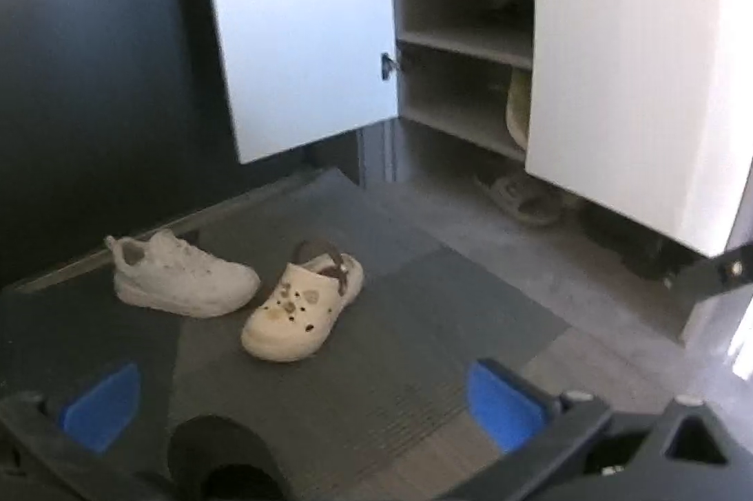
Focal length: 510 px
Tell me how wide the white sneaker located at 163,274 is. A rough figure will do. 12 cm
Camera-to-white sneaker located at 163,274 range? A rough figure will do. 86 cm
